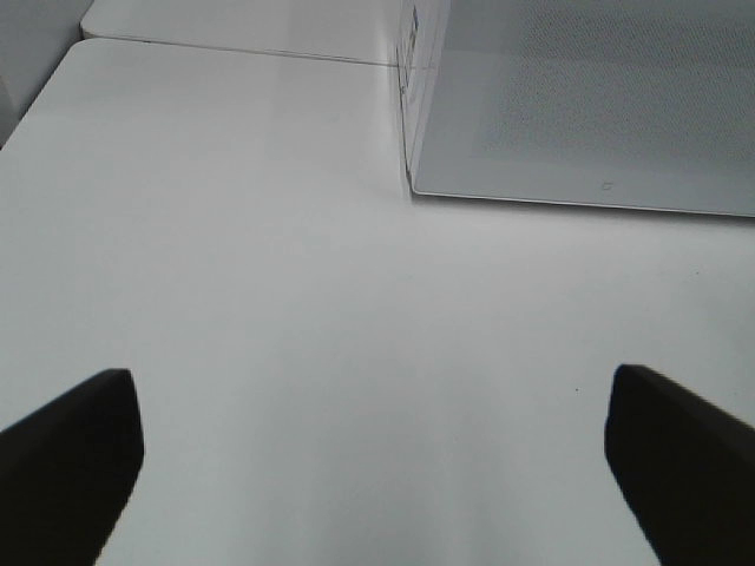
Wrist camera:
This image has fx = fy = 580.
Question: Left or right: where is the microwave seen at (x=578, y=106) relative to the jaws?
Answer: right

